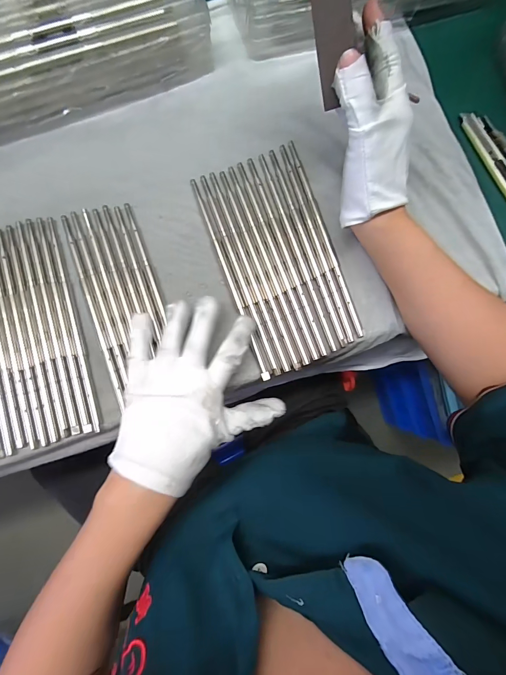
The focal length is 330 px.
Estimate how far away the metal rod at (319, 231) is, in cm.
33.2
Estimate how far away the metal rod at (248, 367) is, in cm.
32.6
